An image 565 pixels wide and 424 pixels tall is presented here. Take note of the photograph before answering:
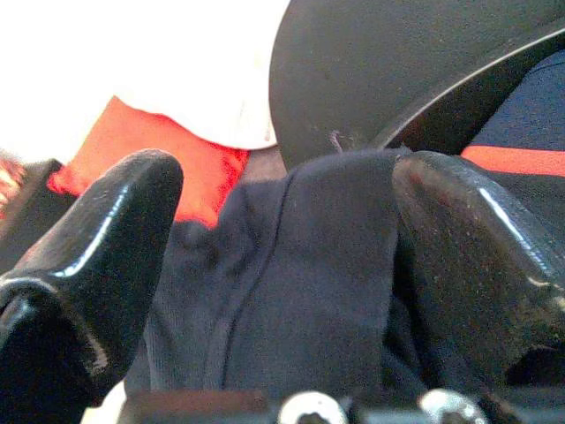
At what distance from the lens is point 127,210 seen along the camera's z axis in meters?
0.068

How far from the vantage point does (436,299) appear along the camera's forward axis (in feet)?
0.267

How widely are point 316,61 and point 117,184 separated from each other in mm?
281

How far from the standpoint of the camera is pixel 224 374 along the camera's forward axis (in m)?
0.132

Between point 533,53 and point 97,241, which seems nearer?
point 97,241

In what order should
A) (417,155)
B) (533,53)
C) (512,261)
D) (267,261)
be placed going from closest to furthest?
(512,261) < (417,155) < (267,261) < (533,53)

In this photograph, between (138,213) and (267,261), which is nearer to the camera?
(138,213)

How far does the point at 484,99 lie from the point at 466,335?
0.211 metres

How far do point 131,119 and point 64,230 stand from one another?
2.347 feet

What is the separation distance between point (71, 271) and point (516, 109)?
23.9 cm

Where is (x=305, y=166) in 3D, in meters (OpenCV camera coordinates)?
(0.012, -0.020, 0.180)

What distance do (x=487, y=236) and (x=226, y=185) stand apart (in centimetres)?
64.5

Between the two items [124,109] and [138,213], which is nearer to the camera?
[138,213]

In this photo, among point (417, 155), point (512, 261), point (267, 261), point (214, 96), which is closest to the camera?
point (512, 261)

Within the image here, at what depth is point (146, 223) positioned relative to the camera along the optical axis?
0.074m

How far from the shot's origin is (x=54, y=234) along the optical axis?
6.2cm

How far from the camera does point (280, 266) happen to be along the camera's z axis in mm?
153

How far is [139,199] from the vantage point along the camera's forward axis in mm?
72

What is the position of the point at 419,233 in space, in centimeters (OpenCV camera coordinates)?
(3.5, 0.7, 8.9)

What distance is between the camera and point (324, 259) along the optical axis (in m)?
0.146

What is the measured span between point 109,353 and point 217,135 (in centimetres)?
61.9

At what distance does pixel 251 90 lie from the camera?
62.8cm

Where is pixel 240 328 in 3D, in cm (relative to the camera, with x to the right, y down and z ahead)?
(-1.6, 4.7, 13.9)
